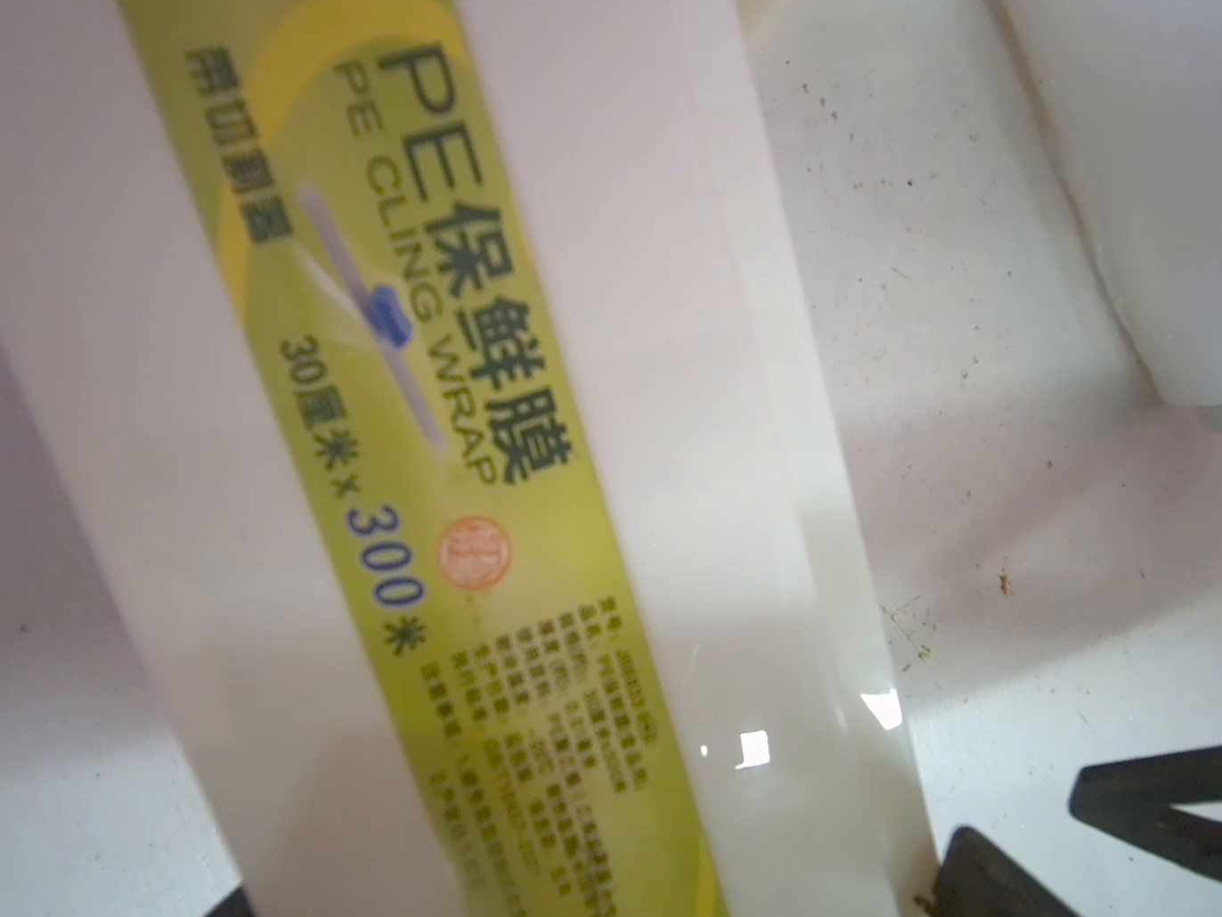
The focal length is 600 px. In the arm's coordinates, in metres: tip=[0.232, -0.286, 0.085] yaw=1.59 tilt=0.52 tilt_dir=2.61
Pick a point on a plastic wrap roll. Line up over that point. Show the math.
Plastic wrap roll: pixel (1217, 225)
Going straight down, the gripper lands at: (629, 858)
Error right in the image ~ 0.175 m
Error up in the image ~ 0.123 m
Image right, in the arm's axes = (cos(yaw), sin(yaw)) = (cos(1.59), sin(1.59)) = (-0.019, 1.000)
Image up, in the arm's axes = (-sin(yaw), cos(yaw)) = (-1.000, -0.019)
Move = error right * image right + error up * image up = 0.175 * (-0.019, 1.000) + 0.123 * (-1.000, -0.019) = (-0.126, 0.173) m
Goal = tip + move = (0.232, -0.286) + (-0.126, 0.173) = (0.106, -0.113) m
Length of the move = sqrt((-0.126)**2 + 0.173**2) = 0.214 m
Lined up before the move (within 0.02 m)? 0.214 >= 0.02, so no
